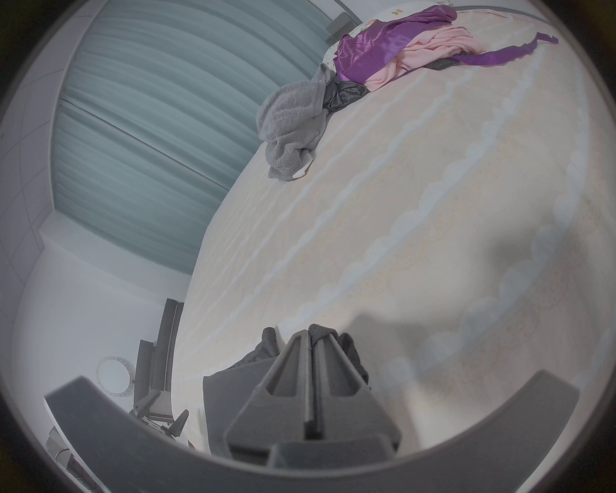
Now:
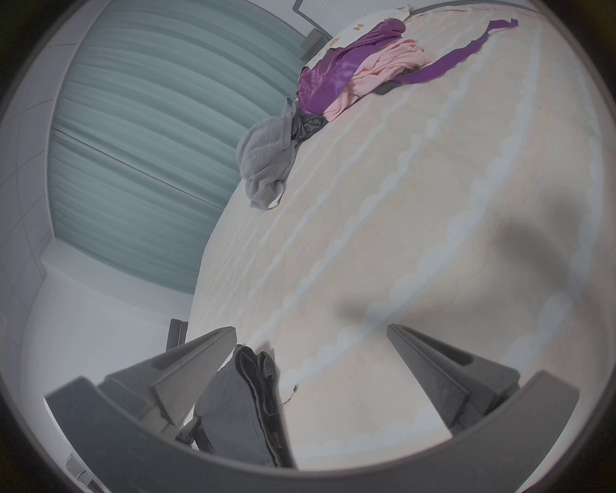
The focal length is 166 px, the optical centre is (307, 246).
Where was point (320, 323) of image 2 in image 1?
[390, 326]
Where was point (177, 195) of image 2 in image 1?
[182, 171]
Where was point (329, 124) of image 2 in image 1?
[372, 93]
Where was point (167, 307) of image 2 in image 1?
[164, 287]
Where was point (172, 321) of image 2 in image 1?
[168, 300]
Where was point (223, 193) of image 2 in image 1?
[229, 171]
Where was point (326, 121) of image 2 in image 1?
[367, 91]
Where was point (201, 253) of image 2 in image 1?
[202, 233]
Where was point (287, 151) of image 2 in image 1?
[318, 118]
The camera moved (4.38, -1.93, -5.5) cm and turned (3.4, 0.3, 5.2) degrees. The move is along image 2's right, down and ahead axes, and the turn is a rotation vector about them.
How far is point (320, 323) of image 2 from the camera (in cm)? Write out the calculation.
In image 1: (390, 326)
Lens distortion: too large to triangulate
Depth by eye ≈ 14.4 cm
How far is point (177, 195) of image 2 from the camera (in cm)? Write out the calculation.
In image 1: (182, 171)
Lens distortion: too large to triangulate
Depth by eye ≈ 131.2 cm
